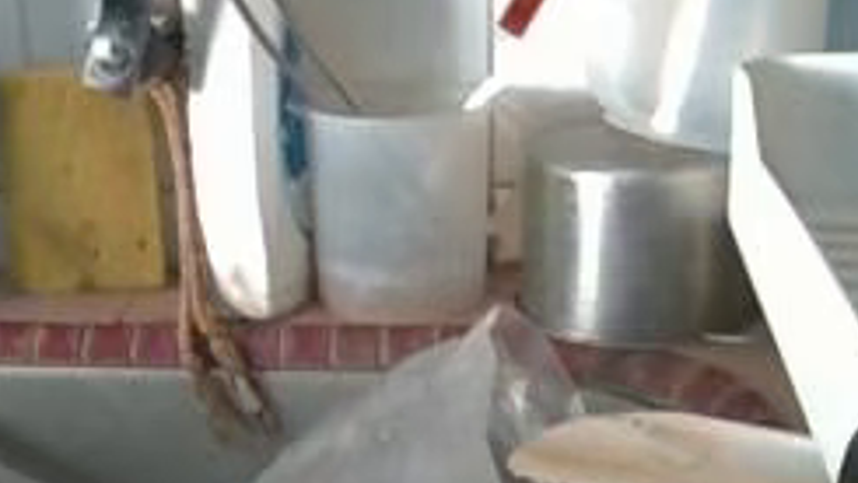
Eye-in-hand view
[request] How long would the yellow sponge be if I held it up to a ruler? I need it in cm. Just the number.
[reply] 8.7
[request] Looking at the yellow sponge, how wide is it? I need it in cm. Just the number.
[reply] 6.2
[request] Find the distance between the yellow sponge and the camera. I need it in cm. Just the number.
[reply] 56.6
